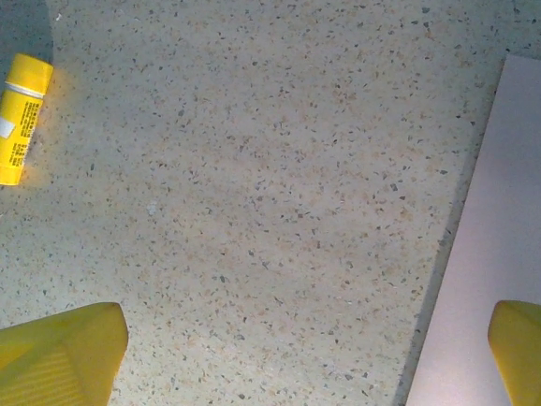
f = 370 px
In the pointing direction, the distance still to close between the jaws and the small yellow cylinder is 21.4 centimeters.
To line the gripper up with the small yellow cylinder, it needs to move 21.0 centimeters to the left.
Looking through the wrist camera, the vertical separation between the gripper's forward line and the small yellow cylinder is 2.1 centimeters up.
